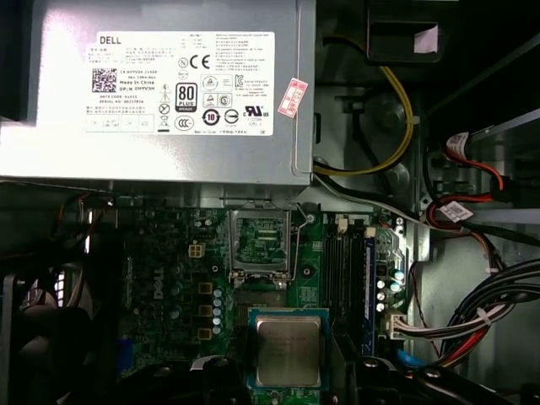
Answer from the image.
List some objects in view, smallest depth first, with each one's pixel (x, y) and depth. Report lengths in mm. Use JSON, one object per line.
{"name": "metal CPU socket", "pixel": [288, 346], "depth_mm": 150}
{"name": "black cooling fan", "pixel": [45, 337], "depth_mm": 162}
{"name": "red cable", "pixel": [484, 197], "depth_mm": 206}
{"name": "red cable", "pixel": [477, 337], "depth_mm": 215}
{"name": "black cable bundle", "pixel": [500, 288], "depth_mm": 216}
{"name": "red cable", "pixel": [451, 154], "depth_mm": 220}
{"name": "blue RAM module", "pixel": [369, 265], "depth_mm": 247}
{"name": "green motherboard", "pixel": [180, 301], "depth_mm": 274}

